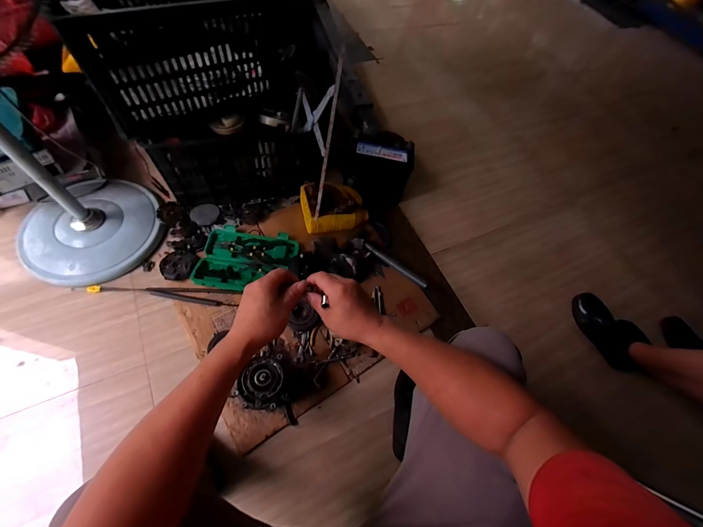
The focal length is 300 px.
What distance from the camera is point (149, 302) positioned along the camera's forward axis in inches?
35.53

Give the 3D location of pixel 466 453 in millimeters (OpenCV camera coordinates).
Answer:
(163, 269, 422)

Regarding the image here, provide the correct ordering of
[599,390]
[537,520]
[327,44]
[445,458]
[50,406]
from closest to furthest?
[537,520], [445,458], [50,406], [599,390], [327,44]

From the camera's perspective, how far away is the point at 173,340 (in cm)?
85.9

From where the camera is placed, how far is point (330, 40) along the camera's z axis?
1.436 m

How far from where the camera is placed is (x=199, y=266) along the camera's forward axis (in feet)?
3.088

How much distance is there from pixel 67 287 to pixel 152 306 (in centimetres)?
25.4

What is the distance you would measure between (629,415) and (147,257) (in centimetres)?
165.8

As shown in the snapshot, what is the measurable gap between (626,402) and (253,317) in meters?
1.257

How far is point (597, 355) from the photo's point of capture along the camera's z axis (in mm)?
1066

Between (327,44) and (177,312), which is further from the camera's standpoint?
(327,44)

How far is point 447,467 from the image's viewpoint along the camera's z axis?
430 millimetres

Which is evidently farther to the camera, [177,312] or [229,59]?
[177,312]

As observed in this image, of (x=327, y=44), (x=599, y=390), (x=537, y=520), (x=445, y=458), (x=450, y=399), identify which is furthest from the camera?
(x=327, y=44)

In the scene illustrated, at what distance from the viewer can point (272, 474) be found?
2.484 ft

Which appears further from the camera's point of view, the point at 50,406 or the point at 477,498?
the point at 50,406

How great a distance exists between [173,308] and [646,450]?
5.002ft

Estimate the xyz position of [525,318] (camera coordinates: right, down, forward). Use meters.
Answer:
(0.668, 0.210, 1.144)

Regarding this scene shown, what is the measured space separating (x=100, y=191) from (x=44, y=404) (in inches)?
26.04

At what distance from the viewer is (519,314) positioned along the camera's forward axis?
1.149 meters

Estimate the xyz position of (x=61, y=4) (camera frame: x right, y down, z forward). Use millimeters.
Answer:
(-723, -645, 744)

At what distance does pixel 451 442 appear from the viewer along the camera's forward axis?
1.419ft

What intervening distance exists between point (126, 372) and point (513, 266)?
1312 mm
